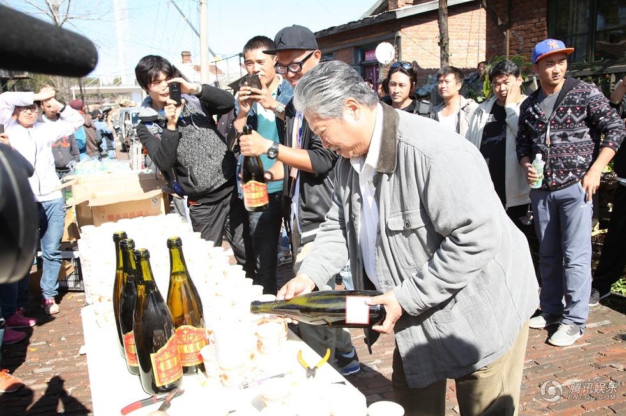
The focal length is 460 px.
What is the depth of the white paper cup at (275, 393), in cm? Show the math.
Endpoints: (260, 392), (290, 392)
True size ≈ 9.9 cm
Size in the image = 290 - 260 = 30 px
Depth = focal length * true size / size in the image = 460 * 9.9 / 30 = 151.8 cm
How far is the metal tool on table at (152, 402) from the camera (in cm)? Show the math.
Endpoints: (120, 412), (184, 391)
True size ≈ 24.4 cm
Size in the image = sqrt((184 - 120)^2 + (412 - 391)^2) = 67 px
Depth = focal length * true size / size in the image = 460 * 24.4 / 67 = 167.5 cm
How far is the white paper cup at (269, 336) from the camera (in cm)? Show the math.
Endpoints: (271, 321), (271, 354)
True size ≈ 13.6 cm
Size in the image = 354 - 321 = 33 px
Depth = focal length * true size / size in the image = 460 * 13.6 / 33 = 189.6 cm
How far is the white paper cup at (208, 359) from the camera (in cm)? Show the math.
Endpoints: (207, 344), (216, 379)
True size ≈ 13.9 cm
Size in the image = sqrt((216 - 207)^2 + (379 - 344)^2) = 36 px
Depth = focal length * true size / size in the image = 460 * 13.9 / 36 = 177.6 cm
